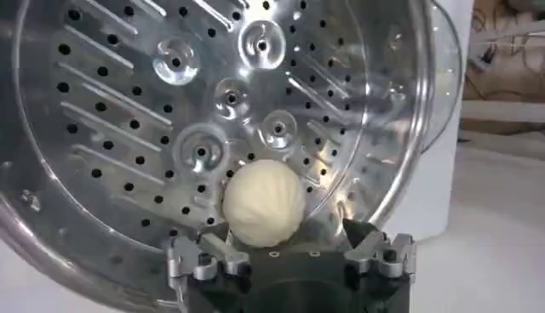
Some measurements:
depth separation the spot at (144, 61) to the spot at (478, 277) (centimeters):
25.2
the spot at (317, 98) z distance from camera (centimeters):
26.7
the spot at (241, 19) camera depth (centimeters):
22.4
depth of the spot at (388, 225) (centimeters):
54.6
